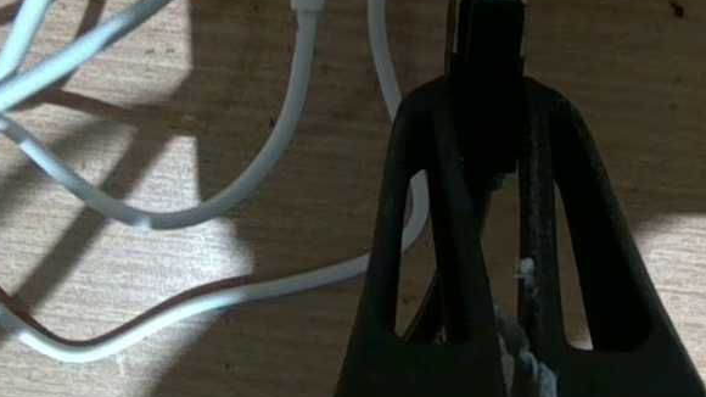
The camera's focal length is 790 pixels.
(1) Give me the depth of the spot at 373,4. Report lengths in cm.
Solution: The depth is 13.9 cm.
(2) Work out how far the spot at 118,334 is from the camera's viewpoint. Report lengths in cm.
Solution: The camera is 15.8 cm from the spot at 118,334.
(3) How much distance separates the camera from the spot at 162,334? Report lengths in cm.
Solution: Roughly 15.9 cm.
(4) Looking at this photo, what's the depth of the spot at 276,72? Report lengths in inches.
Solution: The depth is 5.7 in.
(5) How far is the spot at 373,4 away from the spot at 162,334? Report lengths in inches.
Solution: Straight line: 3.0 in.
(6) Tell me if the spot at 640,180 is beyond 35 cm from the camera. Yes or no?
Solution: no
